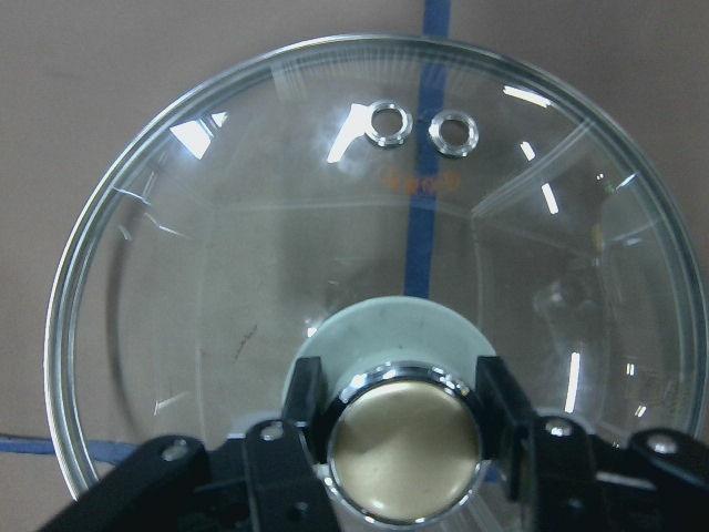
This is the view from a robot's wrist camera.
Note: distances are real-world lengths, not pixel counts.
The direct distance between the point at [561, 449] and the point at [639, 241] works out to thirteen centimetres.
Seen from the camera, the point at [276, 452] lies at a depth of ten centimetres.
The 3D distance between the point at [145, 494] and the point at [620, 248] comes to eighteen centimetres.
